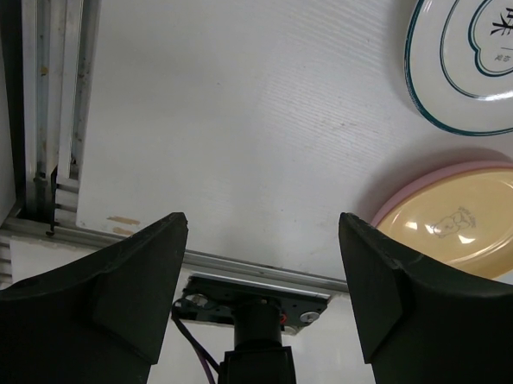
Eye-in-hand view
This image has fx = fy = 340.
how far is the cream plate near x=477, y=41 off the gripper centerline, left or right (m)? Answer in JSON. Use signs: + is right.
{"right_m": 0.156}

